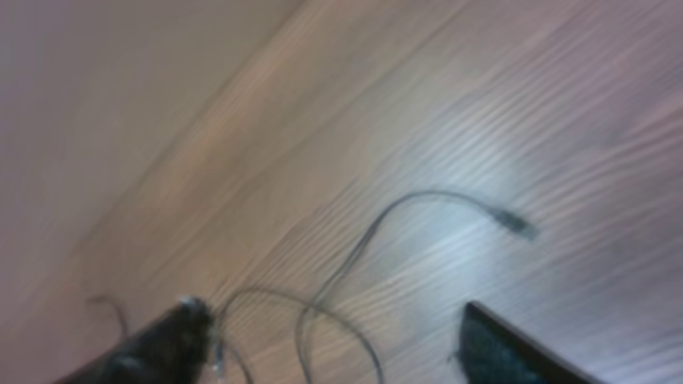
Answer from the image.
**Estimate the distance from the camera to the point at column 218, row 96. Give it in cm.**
About 55.2 centimeters

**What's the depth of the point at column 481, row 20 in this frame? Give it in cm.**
About 37.1 centimeters

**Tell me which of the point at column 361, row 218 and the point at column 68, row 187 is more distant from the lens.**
The point at column 68, row 187

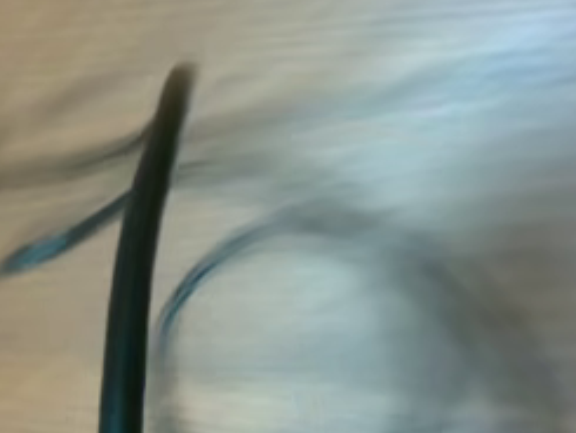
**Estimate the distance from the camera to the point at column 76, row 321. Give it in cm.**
About 32.3 centimeters

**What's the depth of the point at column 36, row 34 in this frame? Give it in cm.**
About 31.9 centimeters

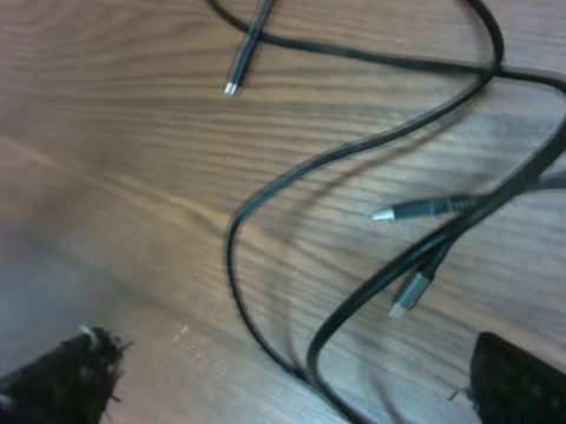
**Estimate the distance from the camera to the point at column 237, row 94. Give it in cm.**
About 24.6 centimeters

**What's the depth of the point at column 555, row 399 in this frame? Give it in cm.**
About 6.4 centimeters

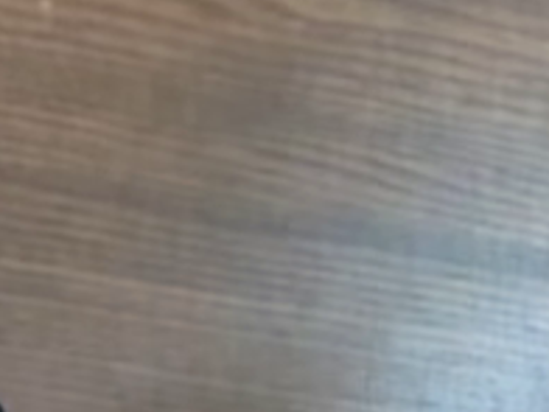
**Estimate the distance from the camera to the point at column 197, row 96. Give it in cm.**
About 26.9 centimeters

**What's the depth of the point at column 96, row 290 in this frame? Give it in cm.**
About 25.6 centimeters

